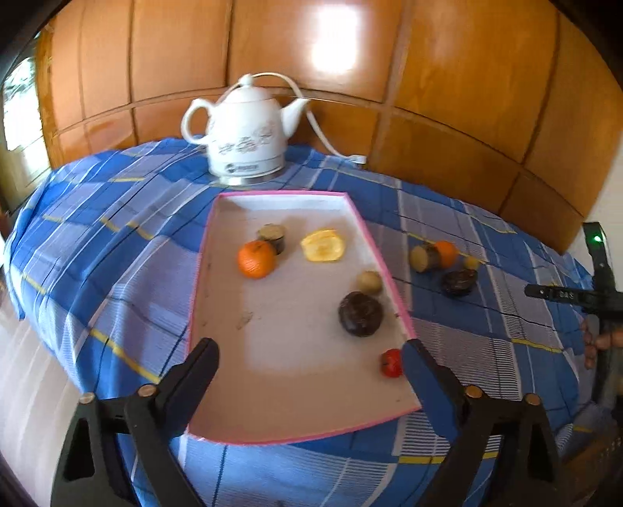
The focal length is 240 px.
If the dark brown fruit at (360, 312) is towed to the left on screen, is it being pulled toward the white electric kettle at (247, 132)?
yes
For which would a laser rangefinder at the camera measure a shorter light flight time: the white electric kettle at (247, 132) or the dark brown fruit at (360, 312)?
the dark brown fruit
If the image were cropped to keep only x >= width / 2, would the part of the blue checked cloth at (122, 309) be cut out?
yes
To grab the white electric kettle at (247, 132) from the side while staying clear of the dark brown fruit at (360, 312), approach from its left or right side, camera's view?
left
